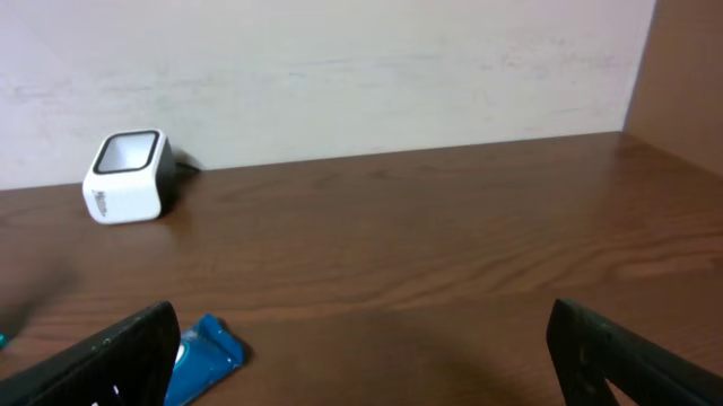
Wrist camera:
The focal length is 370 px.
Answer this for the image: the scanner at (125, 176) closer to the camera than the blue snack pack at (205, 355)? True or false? False
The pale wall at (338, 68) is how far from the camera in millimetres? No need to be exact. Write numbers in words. Five hundred thirty-seven millimetres
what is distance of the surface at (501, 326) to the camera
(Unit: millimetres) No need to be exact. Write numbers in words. Two hundred ninety-five millimetres
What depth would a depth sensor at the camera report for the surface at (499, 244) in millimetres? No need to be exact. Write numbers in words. Three hundred eighty-six millimetres
